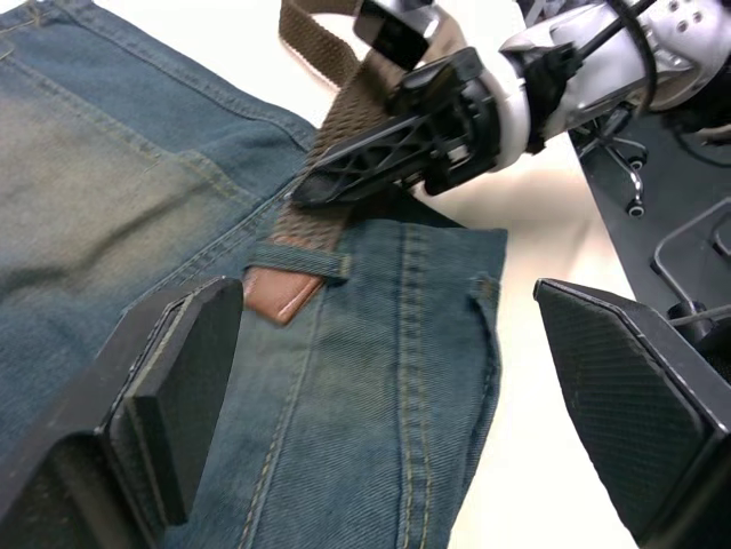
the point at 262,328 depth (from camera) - 208 millimeters
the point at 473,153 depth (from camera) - 229 millimeters
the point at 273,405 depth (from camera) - 187 millimeters
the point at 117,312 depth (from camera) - 197 millimeters
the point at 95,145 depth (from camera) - 255 millimeters
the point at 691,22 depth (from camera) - 230 millimeters
